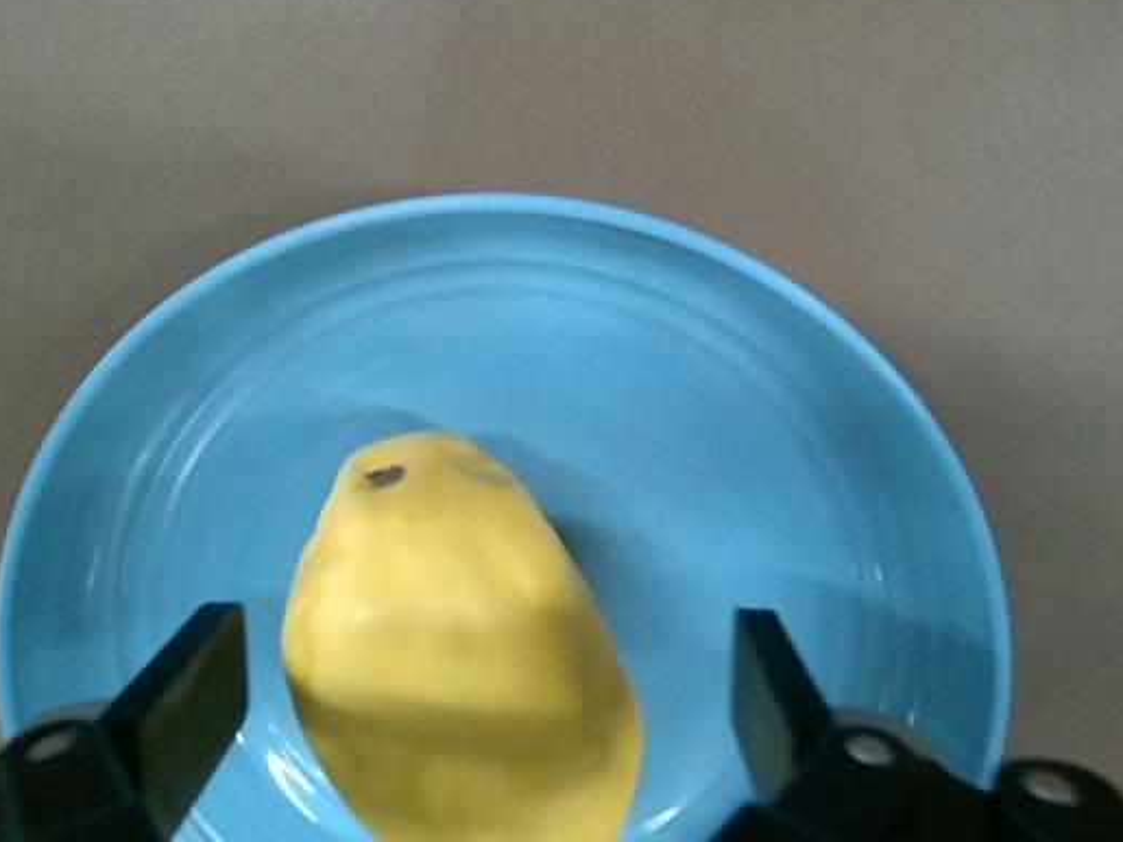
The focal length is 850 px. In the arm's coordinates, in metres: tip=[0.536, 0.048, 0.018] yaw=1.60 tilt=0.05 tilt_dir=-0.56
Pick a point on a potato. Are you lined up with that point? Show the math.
Potato: pixel (456, 644)
Where the gripper would land: (497, 629)
Gap right in the image: about -0.004 m
Gap up in the image: about 0.016 m
Image right, in the arm's axes = (cos(yaw), sin(yaw)) = (cos(1.60), sin(1.60)) = (-0.029, 1.000)
Image up, in the arm's axes = (-sin(yaw), cos(yaw)) = (-1.000, -0.029)
Move = gap right * image right + gap up * image up = -0.004 * (-0.029, 1.000) + 0.016 * (-1.000, -0.029) = (-0.016, -0.004) m
Goal = tip + move = (0.536, 0.048) + (-0.016, -0.004) = (0.520, 0.044) m
Length of the move = sqrt((-0.016)^2 + (-0.004)^2) = 0.016 m
Lined up (within 0.02 m)? 0.016 < 0.02, so yes
